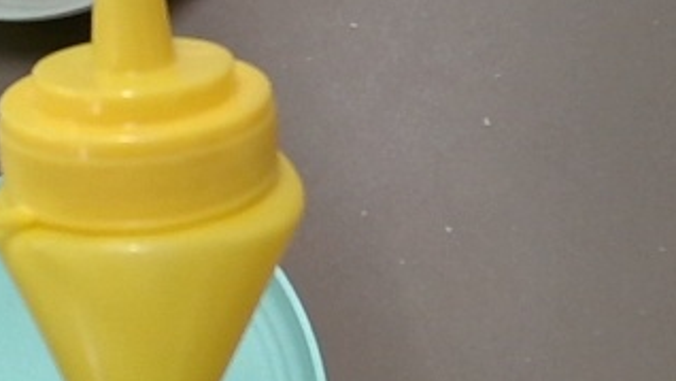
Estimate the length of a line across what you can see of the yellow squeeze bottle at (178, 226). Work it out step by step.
Actual span ≈ 4.1 cm
Edge pixels: (16, 282), (300, 185)
Apparent span = √((300 − 16)² + (282 − 185)²) = 300 px
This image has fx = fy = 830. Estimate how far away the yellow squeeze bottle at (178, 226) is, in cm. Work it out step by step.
Depth = focal length × actual span / apparent span = 830 × 4.1 / 300 = 11.3 cm
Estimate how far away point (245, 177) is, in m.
0.109
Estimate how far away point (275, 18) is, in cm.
36.0
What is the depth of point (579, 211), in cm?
31.0
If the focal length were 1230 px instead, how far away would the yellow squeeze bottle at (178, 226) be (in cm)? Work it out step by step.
Depth = focal length × actual span / apparent span = 1230 × 4.1 / 300 = 16.8 cm
